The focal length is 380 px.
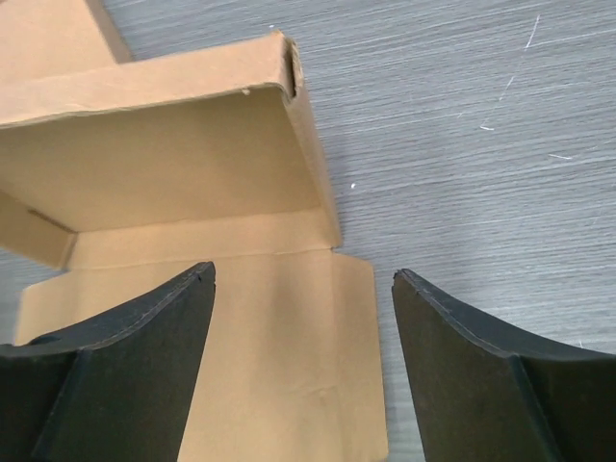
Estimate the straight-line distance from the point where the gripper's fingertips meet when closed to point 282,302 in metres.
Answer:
0.097

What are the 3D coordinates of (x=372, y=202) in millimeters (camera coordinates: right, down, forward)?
(42, -18, 248)

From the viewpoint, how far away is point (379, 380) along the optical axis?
0.722ft

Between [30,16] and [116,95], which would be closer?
[116,95]

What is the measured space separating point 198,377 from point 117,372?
0.576 ft

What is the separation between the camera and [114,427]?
76 mm

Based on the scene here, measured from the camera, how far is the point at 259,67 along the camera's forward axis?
0.423 ft

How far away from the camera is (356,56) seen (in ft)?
0.912

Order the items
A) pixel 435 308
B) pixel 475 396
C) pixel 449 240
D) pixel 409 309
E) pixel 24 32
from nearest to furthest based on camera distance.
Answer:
pixel 475 396 → pixel 435 308 → pixel 409 309 → pixel 449 240 → pixel 24 32

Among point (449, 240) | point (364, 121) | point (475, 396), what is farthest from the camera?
point (364, 121)

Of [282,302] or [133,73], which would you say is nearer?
[133,73]

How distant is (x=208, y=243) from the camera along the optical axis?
0.260m

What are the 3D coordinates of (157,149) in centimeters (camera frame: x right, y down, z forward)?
(-7.3, -3.9, 17.9)

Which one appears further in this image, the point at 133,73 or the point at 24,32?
the point at 24,32

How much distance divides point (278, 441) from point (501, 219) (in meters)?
0.190

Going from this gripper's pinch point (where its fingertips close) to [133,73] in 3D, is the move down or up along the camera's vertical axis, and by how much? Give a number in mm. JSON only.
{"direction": "up", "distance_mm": 76}

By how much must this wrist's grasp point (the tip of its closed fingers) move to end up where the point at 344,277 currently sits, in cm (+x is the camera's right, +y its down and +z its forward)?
(2.5, 1.2, 8.9)

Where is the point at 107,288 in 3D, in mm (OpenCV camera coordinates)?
(-143, 41, 264)

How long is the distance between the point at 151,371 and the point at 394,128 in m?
0.219

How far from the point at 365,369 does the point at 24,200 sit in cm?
23.1

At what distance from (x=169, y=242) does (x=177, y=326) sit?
6.53 inches

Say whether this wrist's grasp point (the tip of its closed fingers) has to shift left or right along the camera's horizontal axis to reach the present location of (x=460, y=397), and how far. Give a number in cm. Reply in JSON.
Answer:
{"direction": "right", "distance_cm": 3.8}

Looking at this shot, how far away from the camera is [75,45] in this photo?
0.935 feet

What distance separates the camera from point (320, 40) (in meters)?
0.287

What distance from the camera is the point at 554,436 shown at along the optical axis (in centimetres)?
5.8

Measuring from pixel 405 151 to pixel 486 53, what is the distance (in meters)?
0.093

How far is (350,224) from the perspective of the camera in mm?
247
